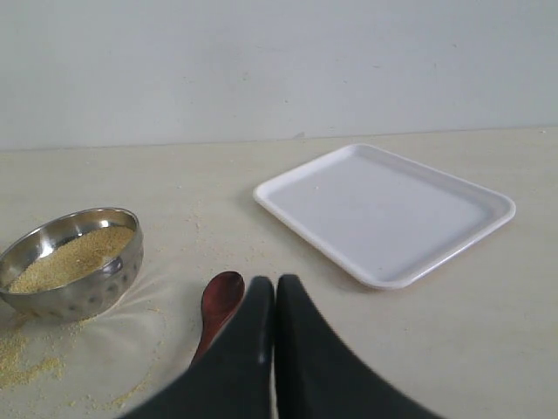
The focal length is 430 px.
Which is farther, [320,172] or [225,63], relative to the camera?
[225,63]

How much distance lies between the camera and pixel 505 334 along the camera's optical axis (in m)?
0.327

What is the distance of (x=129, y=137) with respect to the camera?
810 mm

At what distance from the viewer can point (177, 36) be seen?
2.211ft

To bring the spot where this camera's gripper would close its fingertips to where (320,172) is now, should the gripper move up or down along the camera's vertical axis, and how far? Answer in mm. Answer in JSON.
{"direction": "up", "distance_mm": 58}

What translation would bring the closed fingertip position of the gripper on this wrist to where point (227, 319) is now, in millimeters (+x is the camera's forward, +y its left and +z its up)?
(263, 43, -82)

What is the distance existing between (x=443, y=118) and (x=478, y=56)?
0.095 m

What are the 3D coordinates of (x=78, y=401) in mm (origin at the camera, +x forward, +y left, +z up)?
(343, 157, -166)

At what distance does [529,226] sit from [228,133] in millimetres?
480

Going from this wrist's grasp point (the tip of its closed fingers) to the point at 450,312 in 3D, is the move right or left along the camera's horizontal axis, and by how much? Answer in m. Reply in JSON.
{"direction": "right", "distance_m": 0.142}

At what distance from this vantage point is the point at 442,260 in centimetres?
39.3

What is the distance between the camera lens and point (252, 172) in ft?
2.092

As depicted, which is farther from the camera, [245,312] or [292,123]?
[292,123]

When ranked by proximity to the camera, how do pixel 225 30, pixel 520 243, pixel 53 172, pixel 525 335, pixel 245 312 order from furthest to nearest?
pixel 53 172, pixel 225 30, pixel 520 243, pixel 525 335, pixel 245 312

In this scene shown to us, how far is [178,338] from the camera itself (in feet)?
1.252

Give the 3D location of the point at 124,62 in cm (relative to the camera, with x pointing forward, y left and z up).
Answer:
(72.4, 25.6, 21.5)

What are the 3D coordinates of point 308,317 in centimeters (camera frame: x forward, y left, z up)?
(9.2, -0.7, -2.7)

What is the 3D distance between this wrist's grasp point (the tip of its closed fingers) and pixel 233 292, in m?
0.291

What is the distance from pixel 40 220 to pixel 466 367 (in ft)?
1.877

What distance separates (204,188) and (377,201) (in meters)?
0.248

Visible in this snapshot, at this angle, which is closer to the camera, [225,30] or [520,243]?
[520,243]

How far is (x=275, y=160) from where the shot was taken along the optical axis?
66.0 centimetres

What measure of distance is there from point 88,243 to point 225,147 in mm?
318

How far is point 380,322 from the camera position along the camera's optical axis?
35.8cm

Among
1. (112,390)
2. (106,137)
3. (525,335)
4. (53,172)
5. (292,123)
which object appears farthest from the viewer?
(106,137)

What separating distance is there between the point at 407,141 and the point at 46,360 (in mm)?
518

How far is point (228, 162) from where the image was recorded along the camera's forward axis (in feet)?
2.229
